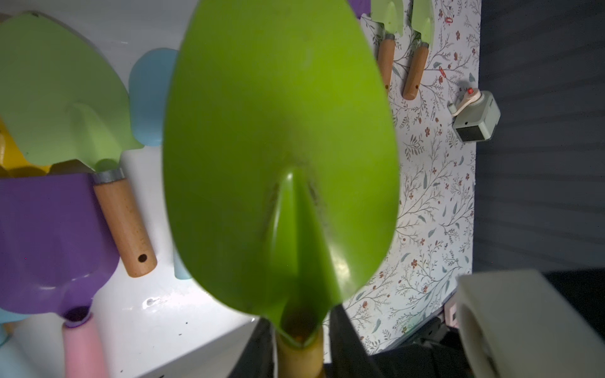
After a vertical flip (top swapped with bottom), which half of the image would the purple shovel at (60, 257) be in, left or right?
left
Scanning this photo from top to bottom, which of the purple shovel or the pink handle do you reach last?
the pink handle
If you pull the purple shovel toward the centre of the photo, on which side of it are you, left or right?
right
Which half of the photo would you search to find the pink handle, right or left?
left
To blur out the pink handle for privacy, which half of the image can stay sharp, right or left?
right
